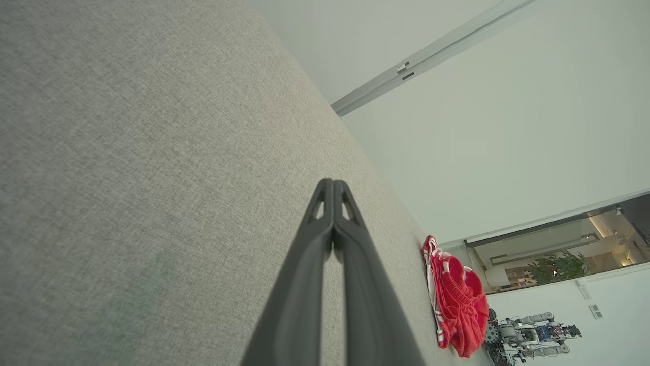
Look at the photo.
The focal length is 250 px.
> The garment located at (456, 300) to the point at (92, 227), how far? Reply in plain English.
Measured point to point, the garment located at (456, 300) and the point at (92, 227) are 528 millimetres apart.
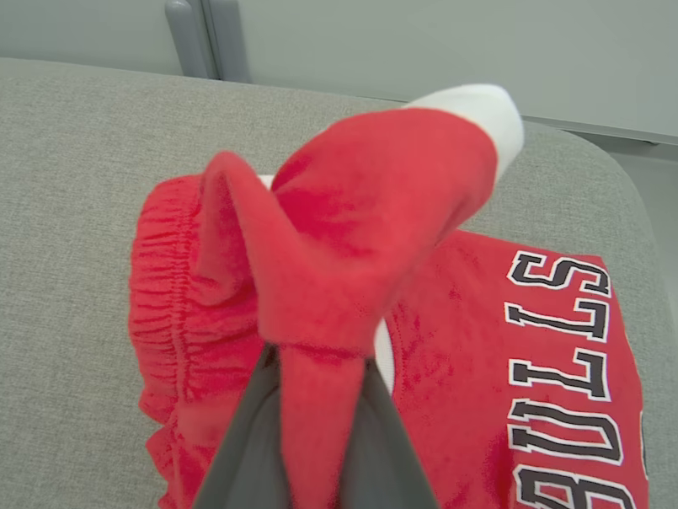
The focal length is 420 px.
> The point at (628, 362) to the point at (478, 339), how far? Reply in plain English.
Measured point to point, the point at (628, 362) and the point at (478, 339) are 87 millimetres apart.
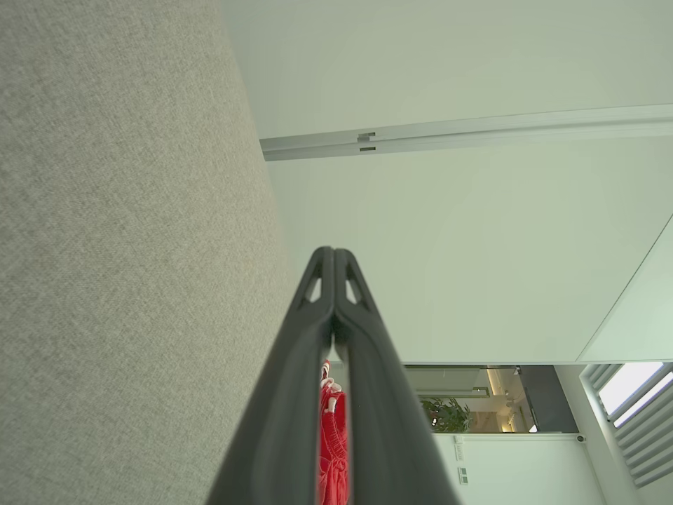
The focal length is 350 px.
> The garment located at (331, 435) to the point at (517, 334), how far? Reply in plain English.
Measured point to point, the garment located at (331, 435) and the point at (517, 334) are 963 millimetres apart.
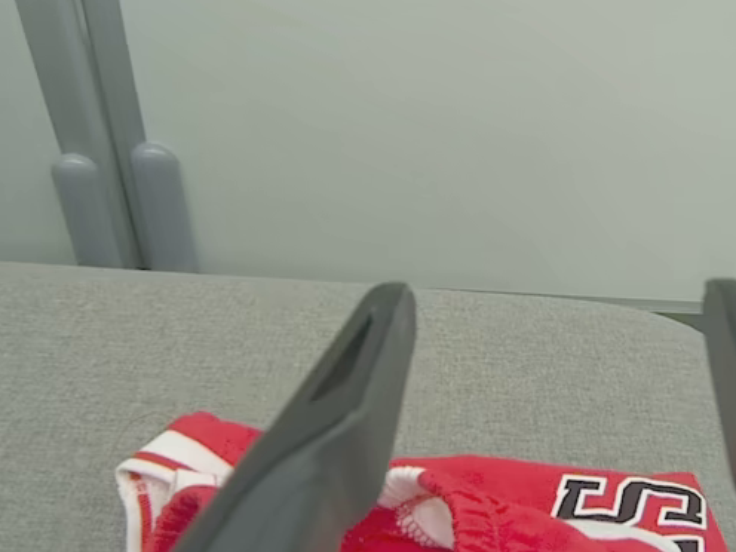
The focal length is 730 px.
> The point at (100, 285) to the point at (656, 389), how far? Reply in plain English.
Measured point to point, the point at (100, 285) and the point at (656, 389) are 280 millimetres apart.
